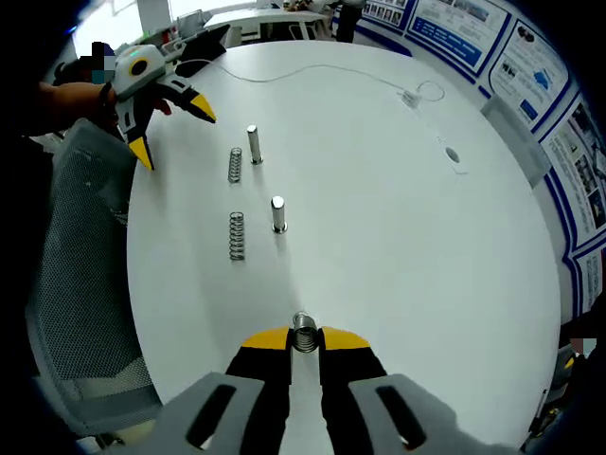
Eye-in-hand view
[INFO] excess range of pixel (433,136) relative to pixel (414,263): 10.4 centimetres
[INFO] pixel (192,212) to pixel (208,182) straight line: 4.7 centimetres
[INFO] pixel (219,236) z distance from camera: 21.2 centimetres
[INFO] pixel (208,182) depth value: 23.6 centimetres
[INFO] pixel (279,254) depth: 21.2 centimetres
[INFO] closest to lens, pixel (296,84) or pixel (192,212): Pixel (192,212)
